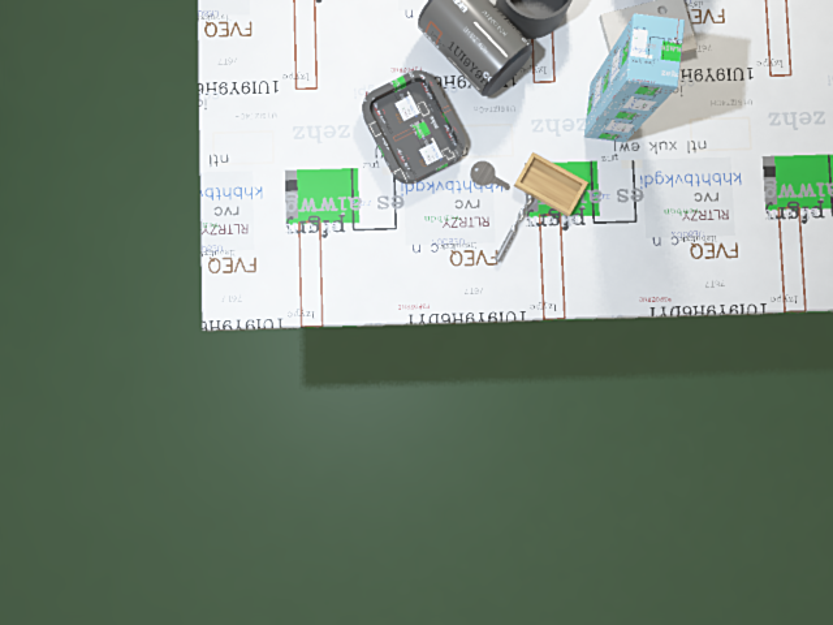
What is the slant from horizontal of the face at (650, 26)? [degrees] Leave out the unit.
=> 0
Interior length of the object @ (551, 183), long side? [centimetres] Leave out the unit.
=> 6.1
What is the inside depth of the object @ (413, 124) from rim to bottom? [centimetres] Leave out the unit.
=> 1.4
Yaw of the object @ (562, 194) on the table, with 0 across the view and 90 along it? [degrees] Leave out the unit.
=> 29
